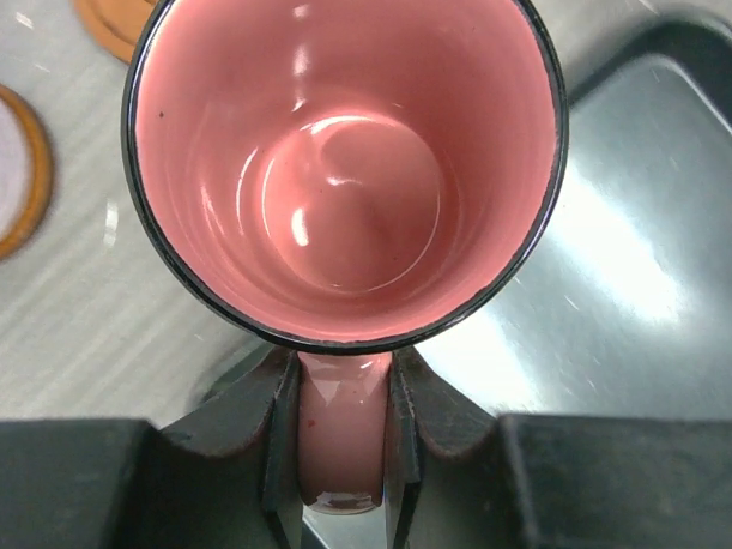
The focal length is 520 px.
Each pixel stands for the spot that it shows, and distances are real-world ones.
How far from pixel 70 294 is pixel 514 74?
0.271 metres

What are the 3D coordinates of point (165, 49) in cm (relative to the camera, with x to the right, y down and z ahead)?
(-4.1, -4.6, 10.5)

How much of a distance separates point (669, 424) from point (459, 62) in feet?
0.346

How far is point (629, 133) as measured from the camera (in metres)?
0.278

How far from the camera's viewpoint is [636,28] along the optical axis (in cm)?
27.6

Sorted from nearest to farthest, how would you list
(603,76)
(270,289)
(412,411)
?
(412,411), (270,289), (603,76)

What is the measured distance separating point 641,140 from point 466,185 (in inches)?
7.51

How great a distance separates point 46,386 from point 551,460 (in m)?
0.325

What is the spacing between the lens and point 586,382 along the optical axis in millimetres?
281

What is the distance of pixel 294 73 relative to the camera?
0.134m

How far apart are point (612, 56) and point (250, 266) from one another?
0.234 metres

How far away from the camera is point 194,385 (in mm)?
287

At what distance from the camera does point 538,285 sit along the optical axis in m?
0.281

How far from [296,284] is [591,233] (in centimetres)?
19.5

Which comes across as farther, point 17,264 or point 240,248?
point 17,264

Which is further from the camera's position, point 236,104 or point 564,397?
point 564,397

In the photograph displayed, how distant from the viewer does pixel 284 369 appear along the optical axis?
0.107 m

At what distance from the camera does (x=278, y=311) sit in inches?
4.53

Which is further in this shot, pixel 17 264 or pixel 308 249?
pixel 17 264

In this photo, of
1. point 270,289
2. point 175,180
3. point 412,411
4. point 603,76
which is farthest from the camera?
point 603,76

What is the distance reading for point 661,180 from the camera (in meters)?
0.278

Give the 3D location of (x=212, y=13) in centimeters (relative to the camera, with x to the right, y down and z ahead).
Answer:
(-3.3, -5.6, 11.0)

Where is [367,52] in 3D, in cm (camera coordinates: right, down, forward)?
(0.0, -5.6, 13.1)
